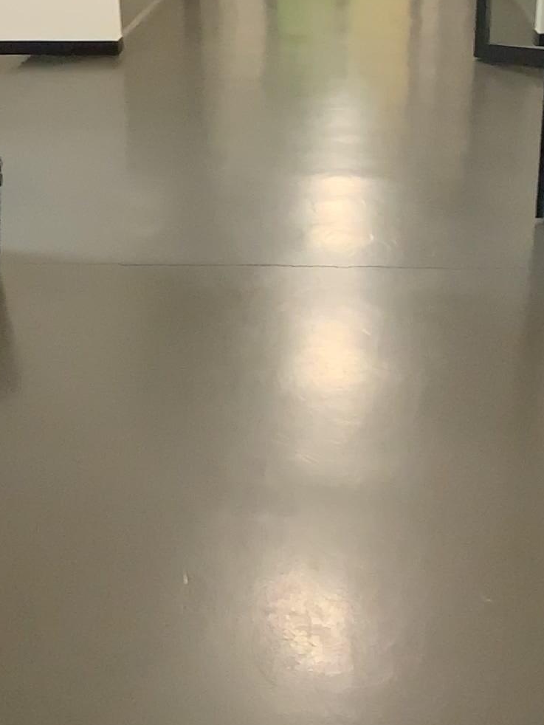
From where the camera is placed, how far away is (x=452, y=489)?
9.05ft

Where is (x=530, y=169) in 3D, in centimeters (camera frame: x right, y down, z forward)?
(107, -80, 485)

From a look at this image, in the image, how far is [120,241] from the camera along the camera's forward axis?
14.0ft

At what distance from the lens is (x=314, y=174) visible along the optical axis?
489 cm

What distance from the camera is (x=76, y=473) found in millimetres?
2853

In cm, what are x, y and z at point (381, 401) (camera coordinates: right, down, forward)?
(29, 10, 315)

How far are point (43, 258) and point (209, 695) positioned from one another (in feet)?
7.46

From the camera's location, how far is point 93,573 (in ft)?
8.21

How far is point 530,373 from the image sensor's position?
3.27 metres

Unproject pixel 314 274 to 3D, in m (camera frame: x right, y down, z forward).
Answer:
(0.14, -0.30, 3.94)

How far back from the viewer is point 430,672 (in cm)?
222

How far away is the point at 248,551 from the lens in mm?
2567

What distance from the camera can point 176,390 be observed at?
3.23 meters
